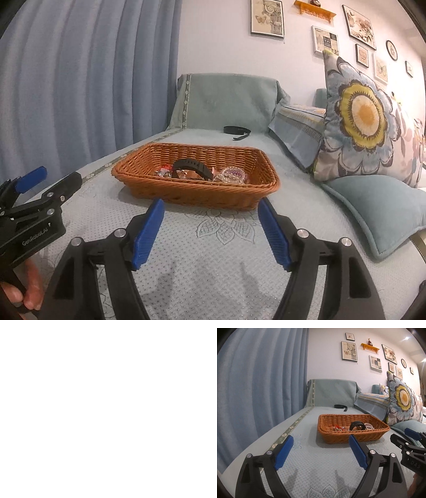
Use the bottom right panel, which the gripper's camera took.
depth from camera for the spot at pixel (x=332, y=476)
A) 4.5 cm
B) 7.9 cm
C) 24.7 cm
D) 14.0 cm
D
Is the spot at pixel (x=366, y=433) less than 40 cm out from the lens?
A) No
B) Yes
B
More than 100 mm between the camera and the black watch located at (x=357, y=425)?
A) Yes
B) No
A
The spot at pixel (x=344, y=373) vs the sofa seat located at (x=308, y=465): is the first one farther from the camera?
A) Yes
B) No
A
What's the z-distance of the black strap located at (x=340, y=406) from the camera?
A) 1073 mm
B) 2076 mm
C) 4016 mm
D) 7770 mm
A
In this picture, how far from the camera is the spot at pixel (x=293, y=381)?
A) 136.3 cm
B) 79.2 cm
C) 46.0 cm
B
